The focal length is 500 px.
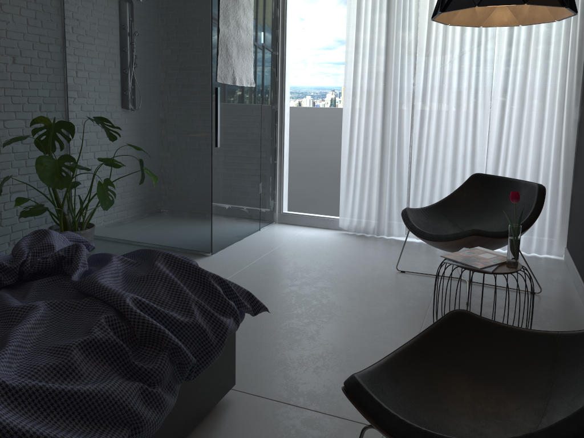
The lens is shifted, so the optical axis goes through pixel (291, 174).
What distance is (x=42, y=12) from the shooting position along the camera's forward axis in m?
3.93

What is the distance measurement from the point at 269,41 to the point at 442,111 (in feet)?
5.34

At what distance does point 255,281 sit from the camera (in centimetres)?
332

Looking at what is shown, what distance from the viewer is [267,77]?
14.8 feet

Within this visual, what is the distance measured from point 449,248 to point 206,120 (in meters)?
1.91

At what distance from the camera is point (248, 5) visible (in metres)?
4.09

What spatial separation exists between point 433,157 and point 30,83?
326 centimetres

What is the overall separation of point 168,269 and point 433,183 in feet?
9.90

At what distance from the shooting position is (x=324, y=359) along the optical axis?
233cm

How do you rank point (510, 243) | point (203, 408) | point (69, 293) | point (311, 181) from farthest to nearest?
point (311, 181), point (510, 243), point (203, 408), point (69, 293)

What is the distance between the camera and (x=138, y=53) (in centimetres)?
387

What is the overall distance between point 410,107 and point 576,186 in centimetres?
139

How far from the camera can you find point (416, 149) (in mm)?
4299

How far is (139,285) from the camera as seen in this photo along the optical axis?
62.3 inches

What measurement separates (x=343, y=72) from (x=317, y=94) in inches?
12.2

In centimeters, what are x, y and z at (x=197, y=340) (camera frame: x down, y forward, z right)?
(50, 151, -28)

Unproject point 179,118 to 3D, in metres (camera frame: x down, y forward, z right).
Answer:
(-0.42, 3.80, -0.85)

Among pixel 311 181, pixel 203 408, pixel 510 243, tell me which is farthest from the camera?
pixel 311 181

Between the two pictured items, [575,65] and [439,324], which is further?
[575,65]

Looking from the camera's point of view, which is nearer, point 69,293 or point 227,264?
point 69,293

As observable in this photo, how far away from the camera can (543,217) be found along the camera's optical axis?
3.95 meters

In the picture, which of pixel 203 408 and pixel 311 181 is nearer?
pixel 203 408

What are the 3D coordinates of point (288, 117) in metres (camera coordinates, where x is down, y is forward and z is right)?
(-0.54, 4.82, -0.03)
